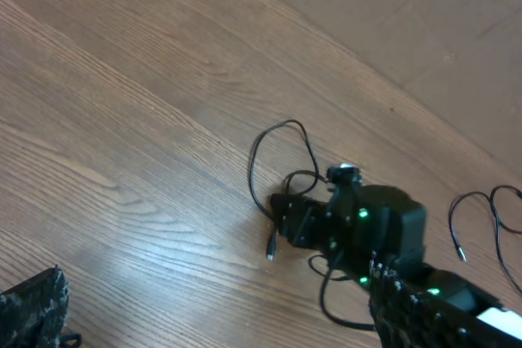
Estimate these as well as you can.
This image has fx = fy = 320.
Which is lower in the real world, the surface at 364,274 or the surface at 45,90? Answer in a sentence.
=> It's the surface at 45,90.
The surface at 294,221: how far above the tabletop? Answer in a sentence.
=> It's 8.8 cm up.
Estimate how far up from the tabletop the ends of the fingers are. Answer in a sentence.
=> The tips are 37.3 cm up.
